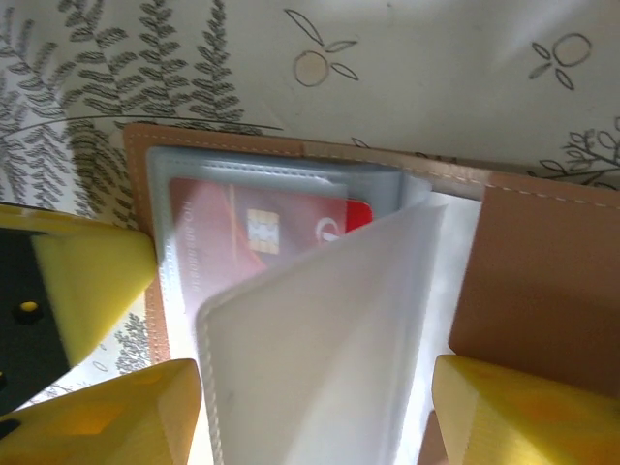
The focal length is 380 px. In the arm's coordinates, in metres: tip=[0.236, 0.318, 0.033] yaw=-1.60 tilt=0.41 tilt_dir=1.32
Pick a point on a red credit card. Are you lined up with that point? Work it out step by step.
Red credit card: at (235, 232)
Going straight down, the gripper lands at: (321, 369)
Gap right in the image ≈ -0.026 m
Gap up in the image ≈ 0.032 m
Image right, in the arm's axes = (cos(yaw), sin(yaw)) = (cos(-1.60), sin(-1.60)) = (-0.029, -1.000)
Image up, in the arm's axes = (-sin(yaw), cos(yaw)) = (1.000, -0.029)
Move = gap right × image right + gap up × image up = -0.026 × (-0.029, -1.000) + 0.032 × (1.000, -0.029) = (0.033, 0.025) m
Goal = tip + move = (0.236, 0.318) + (0.033, 0.025) = (0.269, 0.343) m
Length of the move = √(0.033² + 0.025²) = 0.041 m
Lined up (within 0.02 m)? 0.041 ≥ 0.02, so no
